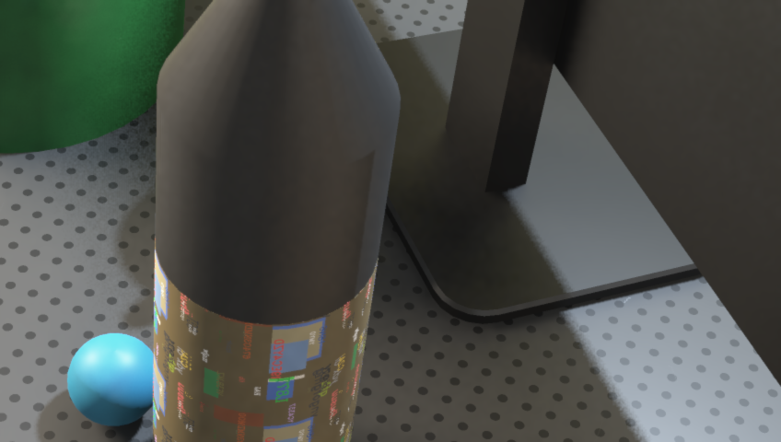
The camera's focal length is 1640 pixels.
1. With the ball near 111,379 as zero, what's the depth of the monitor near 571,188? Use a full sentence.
The monitor near 571,188 is more remote from the camera than the ball near 111,379 by 166mm.
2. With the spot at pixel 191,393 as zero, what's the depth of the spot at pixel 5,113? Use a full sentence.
The spot at pixel 5,113 is more remote from the camera than the spot at pixel 191,393 by 211mm.
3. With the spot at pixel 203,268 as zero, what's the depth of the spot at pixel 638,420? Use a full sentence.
The spot at pixel 638,420 is more remote from the camera than the spot at pixel 203,268 by 201mm.
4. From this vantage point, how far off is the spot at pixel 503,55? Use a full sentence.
The spot at pixel 503,55 lies at roughly 837mm from the camera.
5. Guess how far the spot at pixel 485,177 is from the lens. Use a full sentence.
From the lens, the spot at pixel 485,177 is about 888mm away.
